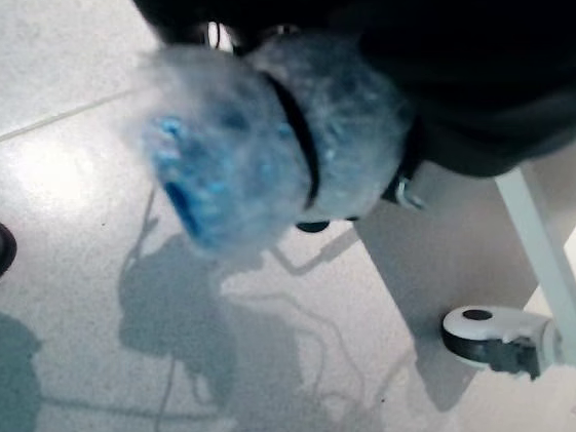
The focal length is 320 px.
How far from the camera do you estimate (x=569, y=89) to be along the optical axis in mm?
70

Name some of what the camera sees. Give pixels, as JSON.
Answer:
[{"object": "white frame leg", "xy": [541, 261]}, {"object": "white caster wheel", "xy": [495, 341]}]

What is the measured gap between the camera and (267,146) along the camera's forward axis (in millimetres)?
71

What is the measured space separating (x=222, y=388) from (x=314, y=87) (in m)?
0.400

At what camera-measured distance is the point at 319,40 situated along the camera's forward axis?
0.251 feet

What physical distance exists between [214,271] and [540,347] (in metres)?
0.427

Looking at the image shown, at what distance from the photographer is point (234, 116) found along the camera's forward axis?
0.068m

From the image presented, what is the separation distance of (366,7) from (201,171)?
47 mm

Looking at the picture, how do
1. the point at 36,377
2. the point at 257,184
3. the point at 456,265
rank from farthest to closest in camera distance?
1. the point at 456,265
2. the point at 36,377
3. the point at 257,184

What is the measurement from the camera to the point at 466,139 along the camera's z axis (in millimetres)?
75

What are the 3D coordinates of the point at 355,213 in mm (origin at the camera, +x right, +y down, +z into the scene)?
(19, -1, 91)

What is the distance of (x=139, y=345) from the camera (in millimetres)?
355

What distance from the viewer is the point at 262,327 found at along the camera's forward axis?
412mm

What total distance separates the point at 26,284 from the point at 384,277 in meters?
0.451

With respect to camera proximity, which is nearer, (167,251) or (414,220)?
(167,251)

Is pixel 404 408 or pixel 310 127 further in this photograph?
pixel 404 408

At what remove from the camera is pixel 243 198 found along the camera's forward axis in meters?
0.070

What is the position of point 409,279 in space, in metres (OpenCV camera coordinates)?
(0.200, 0.105, 0.517)
